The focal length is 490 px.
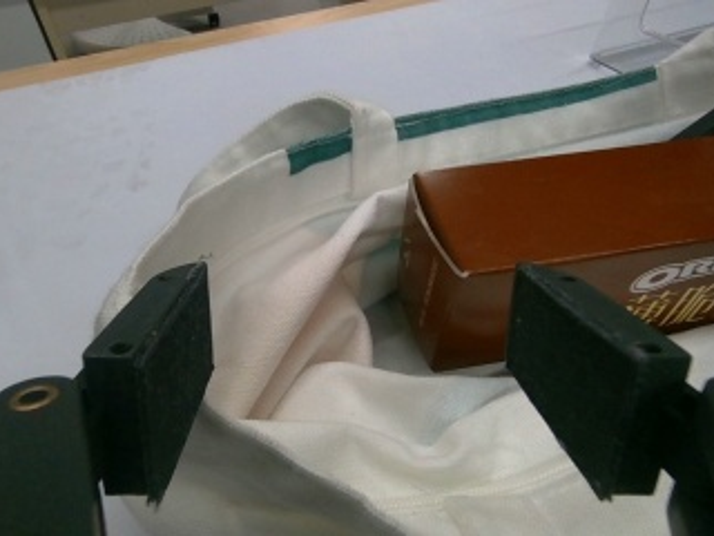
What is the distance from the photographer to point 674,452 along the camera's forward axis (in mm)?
70

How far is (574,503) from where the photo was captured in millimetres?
147

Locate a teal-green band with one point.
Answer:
(507,106)

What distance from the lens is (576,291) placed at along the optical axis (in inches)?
3.50

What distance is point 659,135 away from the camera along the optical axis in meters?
0.24

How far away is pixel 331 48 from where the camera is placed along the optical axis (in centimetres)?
42.4

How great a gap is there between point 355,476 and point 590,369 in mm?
80

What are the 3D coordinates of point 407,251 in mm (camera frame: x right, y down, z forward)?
(18, -6, 184)

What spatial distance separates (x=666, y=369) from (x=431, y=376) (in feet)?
0.40

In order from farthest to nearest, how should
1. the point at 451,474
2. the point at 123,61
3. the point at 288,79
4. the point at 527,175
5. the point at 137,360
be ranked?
the point at 123,61 > the point at 288,79 > the point at 527,175 > the point at 451,474 > the point at 137,360

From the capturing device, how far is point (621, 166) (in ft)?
0.59

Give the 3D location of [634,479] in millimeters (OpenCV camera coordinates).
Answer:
(40, 30, 74)

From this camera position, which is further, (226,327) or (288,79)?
(288,79)

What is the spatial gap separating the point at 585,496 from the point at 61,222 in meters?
0.28

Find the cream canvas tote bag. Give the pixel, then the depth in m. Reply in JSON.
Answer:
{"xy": [317, 369], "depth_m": 0.165}

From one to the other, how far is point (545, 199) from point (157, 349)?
139 millimetres

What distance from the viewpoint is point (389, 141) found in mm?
193

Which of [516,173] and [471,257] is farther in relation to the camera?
[516,173]

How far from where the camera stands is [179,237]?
13.2 centimetres
